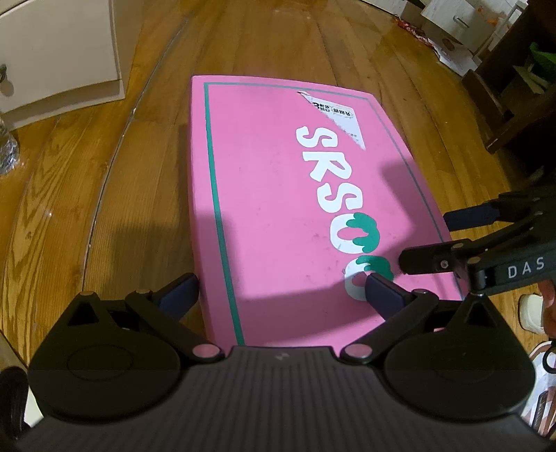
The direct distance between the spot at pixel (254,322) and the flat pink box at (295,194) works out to eight centimetres.
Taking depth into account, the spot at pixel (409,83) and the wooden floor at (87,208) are sixty-four centimetres apart.
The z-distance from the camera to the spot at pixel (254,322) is twelve centimetres.
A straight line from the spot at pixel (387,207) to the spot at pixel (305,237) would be seven centimetres long.
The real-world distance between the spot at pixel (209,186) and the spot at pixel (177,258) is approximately seven centimetres.
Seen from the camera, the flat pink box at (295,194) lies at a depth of sixteen centimetres.
